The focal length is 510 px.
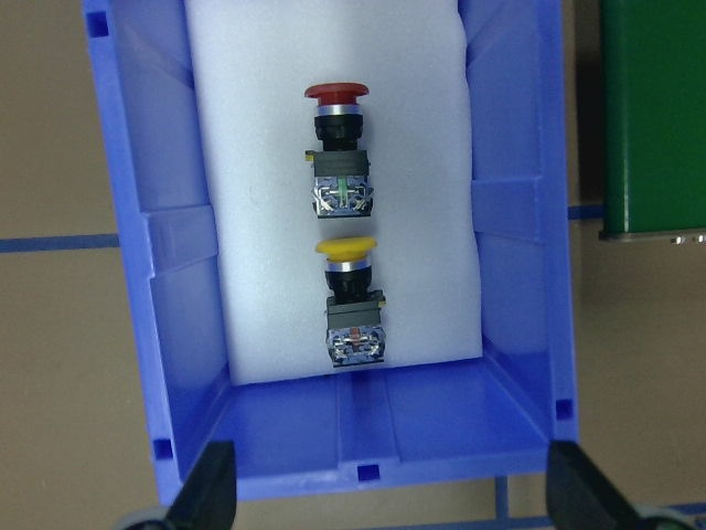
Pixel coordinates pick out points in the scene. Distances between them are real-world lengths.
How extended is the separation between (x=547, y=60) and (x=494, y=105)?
0.06 m

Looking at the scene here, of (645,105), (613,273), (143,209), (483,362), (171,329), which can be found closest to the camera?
(143,209)

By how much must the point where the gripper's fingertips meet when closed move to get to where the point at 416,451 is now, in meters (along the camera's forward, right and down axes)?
(0.093, 0.017, 0.033)

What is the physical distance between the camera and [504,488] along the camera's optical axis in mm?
397

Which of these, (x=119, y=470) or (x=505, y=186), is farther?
(x=119, y=470)

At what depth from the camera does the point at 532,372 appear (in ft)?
0.85

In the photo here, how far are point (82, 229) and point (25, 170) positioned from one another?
0.05 m

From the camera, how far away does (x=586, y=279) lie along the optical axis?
37.6 cm

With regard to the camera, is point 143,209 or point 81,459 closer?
point 143,209

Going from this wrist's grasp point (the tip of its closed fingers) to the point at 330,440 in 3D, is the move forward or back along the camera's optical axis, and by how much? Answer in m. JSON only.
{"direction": "forward", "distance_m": 0.110}

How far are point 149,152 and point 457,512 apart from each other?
0.34 metres

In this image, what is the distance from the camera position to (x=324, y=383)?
338 mm

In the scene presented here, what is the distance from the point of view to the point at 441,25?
1.048 feet

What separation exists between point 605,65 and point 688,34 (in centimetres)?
4.8

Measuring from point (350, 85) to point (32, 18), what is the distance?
227 mm

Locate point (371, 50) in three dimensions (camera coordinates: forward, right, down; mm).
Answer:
(321, 10, -136)

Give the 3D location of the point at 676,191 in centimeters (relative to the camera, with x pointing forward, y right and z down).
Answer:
(30.0, 18.9, -4.4)

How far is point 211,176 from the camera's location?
1.075 feet

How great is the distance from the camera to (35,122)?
13.72 inches

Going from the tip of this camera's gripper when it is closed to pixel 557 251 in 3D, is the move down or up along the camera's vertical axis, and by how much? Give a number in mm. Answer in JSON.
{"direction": "up", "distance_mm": 65}

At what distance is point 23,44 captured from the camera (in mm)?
342

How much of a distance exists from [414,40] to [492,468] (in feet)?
0.83

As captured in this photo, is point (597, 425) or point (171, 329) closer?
point (171, 329)

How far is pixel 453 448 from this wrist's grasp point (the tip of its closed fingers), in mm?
103

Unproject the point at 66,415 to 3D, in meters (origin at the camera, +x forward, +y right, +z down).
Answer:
(0.376, -0.213, 0.109)

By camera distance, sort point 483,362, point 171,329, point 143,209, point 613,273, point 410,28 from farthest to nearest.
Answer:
point 613,273 > point 483,362 > point 410,28 > point 171,329 > point 143,209

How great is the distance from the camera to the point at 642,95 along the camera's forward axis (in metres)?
0.29
